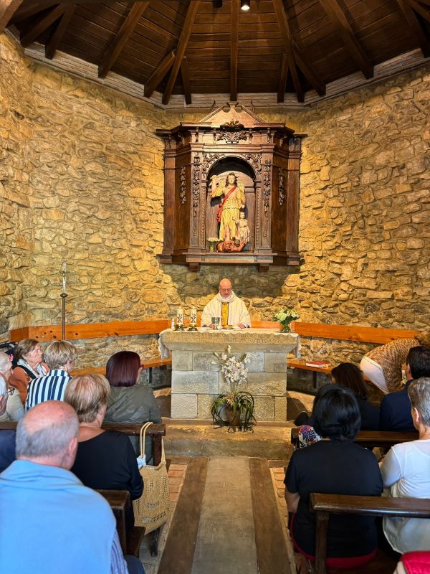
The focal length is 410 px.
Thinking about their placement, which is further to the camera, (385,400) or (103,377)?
(385,400)

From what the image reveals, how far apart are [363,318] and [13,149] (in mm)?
5944

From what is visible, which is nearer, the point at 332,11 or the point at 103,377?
the point at 103,377

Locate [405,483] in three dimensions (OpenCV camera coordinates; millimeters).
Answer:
(966, 995, 2088)

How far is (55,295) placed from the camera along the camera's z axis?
6.58 m

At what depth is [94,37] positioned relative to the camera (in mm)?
6348

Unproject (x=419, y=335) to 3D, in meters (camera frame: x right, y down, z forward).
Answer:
(2.05, 0.49, 4.14)

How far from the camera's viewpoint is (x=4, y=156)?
5.55 metres

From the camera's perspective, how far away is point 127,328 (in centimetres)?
738

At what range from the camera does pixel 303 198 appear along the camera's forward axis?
7.78 meters

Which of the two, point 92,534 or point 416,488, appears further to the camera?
point 416,488

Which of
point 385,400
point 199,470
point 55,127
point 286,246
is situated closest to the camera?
point 385,400

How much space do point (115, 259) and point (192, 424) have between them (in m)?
3.54

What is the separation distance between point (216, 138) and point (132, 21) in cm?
227

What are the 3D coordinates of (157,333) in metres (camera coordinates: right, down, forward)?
(-1.08, 0.87, 7.73)

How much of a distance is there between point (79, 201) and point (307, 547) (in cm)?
614

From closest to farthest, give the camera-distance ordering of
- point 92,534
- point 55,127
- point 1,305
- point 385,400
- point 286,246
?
1. point 92,534
2. point 385,400
3. point 1,305
4. point 55,127
5. point 286,246

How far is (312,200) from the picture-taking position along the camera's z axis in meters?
7.66

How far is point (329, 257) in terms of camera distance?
7379mm

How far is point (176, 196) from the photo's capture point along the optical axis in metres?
7.83

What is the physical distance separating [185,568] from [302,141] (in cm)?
711

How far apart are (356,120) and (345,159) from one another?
2.19 ft

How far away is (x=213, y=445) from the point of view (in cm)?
460
